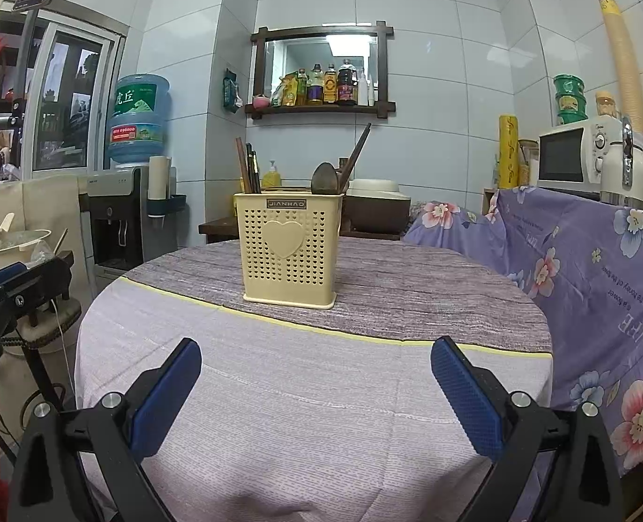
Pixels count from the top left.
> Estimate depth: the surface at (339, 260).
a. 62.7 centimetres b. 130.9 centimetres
a
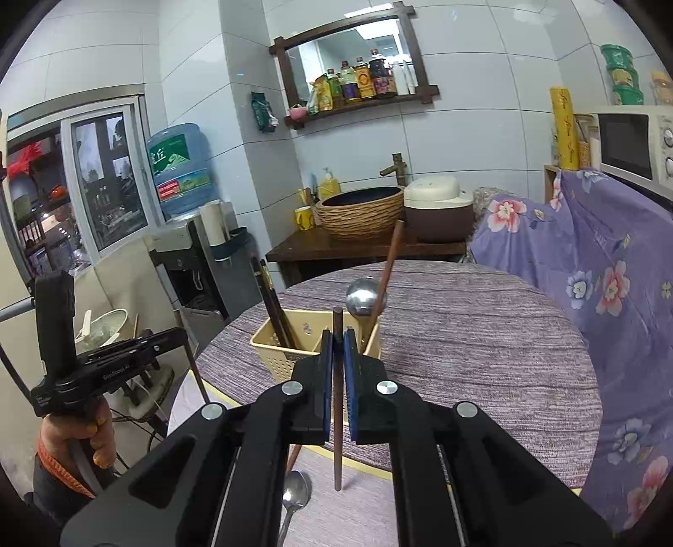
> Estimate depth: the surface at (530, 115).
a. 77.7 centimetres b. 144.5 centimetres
a
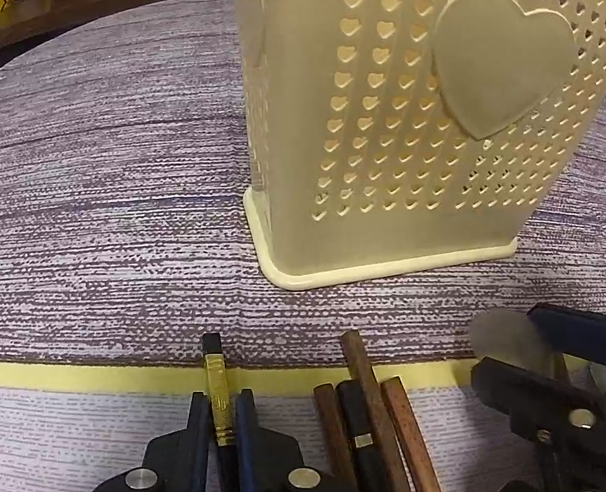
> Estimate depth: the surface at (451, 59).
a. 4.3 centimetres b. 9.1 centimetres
b
